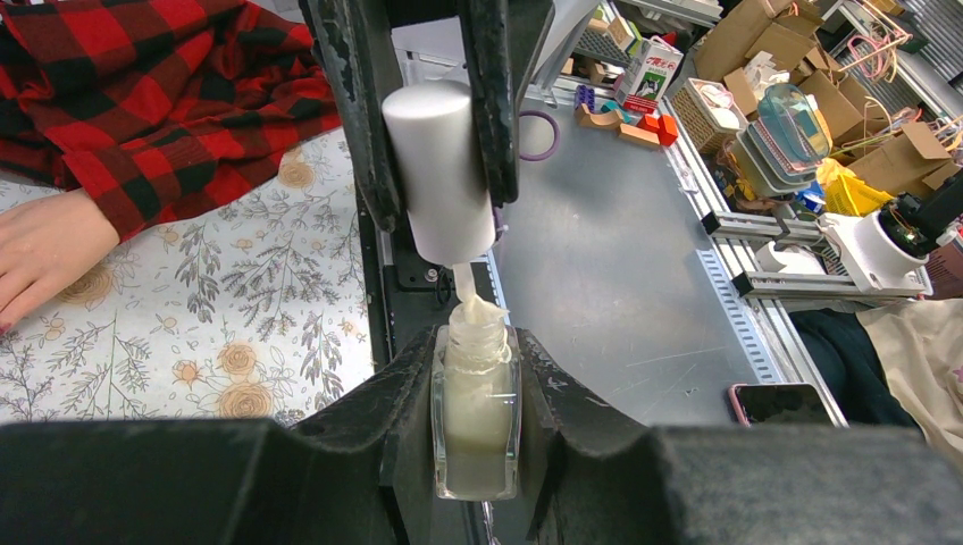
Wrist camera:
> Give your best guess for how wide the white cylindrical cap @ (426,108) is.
about 1.4 centimetres
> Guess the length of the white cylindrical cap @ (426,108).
about 3.3 centimetres
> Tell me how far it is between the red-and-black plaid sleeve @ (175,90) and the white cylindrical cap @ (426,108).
about 54.0 centimetres
